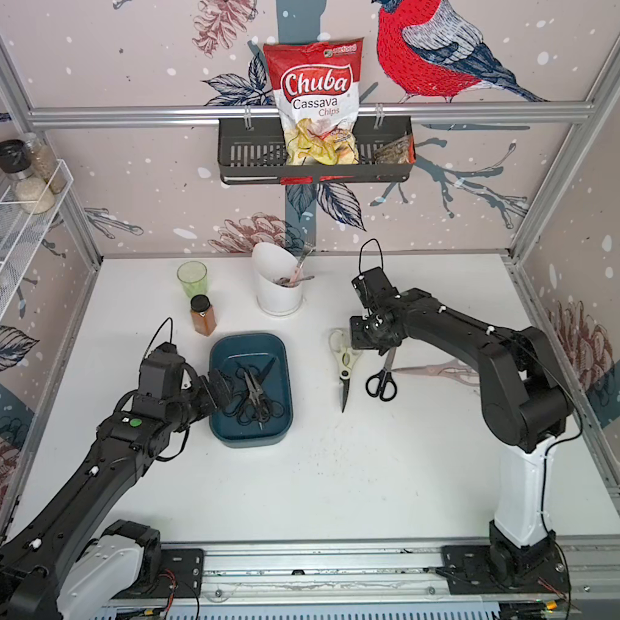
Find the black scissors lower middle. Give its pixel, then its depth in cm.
(239, 405), 93.8 cm
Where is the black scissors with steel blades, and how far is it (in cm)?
(383, 384), 96.9 cm
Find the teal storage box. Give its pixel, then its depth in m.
(259, 410), 0.923 m
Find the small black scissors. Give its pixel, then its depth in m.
(263, 407), 0.924 m
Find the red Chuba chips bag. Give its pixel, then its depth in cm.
(320, 107), 84.1 cm
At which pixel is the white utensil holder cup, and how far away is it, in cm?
(279, 289), 100.5 cm
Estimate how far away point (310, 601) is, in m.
0.723
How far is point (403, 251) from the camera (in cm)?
126.7
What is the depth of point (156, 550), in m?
0.667
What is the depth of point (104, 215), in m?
1.181
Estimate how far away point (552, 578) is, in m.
0.731
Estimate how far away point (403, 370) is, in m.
0.993
